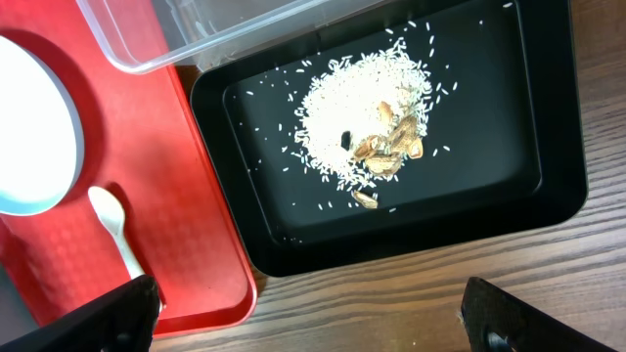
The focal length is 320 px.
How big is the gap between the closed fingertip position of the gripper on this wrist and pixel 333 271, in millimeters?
235

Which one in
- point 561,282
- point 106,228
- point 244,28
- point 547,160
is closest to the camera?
point 244,28

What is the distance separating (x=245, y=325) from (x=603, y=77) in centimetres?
40.1

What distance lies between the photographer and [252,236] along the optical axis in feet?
0.962

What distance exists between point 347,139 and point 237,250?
0.531 feet

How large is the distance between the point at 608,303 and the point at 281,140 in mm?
332

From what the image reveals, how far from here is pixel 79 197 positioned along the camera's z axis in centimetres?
34.2

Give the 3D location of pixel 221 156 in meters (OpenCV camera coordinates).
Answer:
(-0.077, -0.016, 0.276)

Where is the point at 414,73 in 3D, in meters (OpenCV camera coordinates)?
(0.084, -0.082, 0.255)

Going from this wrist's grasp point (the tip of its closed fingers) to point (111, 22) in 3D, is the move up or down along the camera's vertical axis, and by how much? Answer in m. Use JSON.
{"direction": "up", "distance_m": 0.127}

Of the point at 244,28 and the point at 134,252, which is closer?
the point at 244,28

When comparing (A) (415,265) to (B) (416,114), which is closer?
(B) (416,114)

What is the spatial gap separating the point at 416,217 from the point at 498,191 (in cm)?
7.2

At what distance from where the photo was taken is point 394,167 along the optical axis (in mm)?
272

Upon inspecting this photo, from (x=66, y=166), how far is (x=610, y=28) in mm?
495

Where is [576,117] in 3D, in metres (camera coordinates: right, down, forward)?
(0.181, -0.039, 0.213)

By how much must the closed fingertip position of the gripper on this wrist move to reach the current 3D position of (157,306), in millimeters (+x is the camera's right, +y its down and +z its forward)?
(-47, 6, 3)

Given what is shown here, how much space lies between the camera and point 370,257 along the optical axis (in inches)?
10.89

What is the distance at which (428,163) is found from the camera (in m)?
0.273

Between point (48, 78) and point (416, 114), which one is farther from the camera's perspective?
point (48, 78)

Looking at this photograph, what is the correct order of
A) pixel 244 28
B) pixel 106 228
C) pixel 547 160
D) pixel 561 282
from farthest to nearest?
1. pixel 106 228
2. pixel 561 282
3. pixel 547 160
4. pixel 244 28

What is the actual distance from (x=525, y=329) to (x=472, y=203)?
0.231m

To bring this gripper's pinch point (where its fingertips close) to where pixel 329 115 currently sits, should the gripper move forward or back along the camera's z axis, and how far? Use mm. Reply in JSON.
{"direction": "forward", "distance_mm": 179}

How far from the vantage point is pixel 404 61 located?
0.254 meters

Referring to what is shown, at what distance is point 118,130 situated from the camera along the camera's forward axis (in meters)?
0.312

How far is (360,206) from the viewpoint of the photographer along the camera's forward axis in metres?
0.294

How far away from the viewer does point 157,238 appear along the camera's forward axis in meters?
0.339
